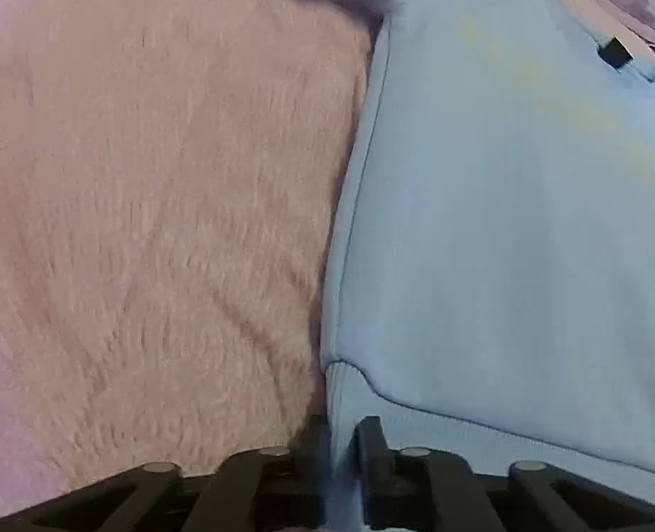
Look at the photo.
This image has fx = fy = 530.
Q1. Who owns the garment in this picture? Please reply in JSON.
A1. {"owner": null, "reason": "The photo can't show who owns the garment."}

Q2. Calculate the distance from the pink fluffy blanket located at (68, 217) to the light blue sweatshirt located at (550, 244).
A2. 227 mm

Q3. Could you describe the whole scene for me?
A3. A light blue garment with a ribbed hem lies on a soft, fluffy pink surface. Two black gripper fingers reach in from the bottom of the view, on either side of the garment's lower corner. A small black square is visible on the garment near the top right.

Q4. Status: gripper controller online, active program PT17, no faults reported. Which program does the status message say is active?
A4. The active program is PT17.

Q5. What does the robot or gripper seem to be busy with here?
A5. It seems to be handling a piece of clothing by its lower edge, perhaps to fold or straighten it.

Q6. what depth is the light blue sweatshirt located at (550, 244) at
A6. 260 mm

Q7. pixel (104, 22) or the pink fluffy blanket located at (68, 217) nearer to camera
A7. The pink fluffy blanket located at (68, 217)

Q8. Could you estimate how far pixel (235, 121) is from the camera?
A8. 232 mm

